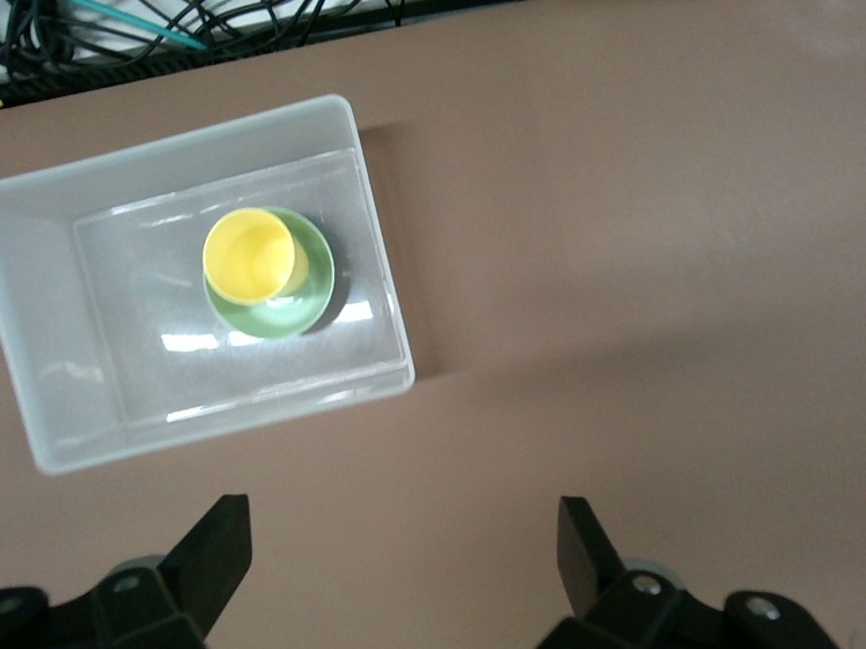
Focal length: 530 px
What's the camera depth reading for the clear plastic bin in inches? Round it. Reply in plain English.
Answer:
It's roughly 20 in from the lens.
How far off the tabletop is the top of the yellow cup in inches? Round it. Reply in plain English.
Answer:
It reaches 4 in.
